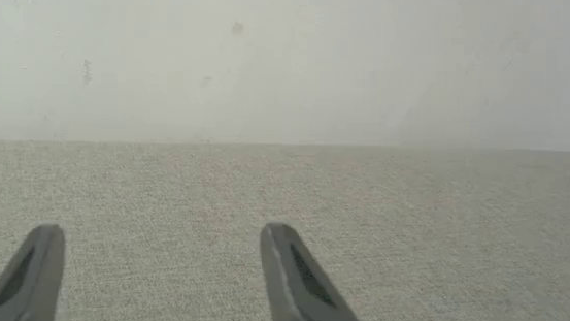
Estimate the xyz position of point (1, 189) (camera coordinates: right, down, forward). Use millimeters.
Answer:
(-140, 15, 232)

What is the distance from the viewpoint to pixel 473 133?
2.119ft

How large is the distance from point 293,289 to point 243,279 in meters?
0.135

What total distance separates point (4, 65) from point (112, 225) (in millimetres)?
235

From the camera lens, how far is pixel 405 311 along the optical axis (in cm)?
21.9

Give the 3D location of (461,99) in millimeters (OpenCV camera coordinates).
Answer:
(189, -67, 608)

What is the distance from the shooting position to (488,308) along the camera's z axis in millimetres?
232

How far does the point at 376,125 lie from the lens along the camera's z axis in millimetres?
575

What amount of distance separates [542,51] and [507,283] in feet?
1.459

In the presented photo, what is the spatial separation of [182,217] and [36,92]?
239mm

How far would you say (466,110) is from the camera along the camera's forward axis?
621 mm

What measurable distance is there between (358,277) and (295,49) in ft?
0.964

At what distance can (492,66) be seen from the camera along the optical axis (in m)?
0.598

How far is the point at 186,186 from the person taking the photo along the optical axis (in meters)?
0.269

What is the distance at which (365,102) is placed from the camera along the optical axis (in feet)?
1.811

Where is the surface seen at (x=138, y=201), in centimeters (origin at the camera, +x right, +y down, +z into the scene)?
(-7.3, 2.1, 24.6)

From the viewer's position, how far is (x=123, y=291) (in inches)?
7.45

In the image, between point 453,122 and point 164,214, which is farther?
point 453,122

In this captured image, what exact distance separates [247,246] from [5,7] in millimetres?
278
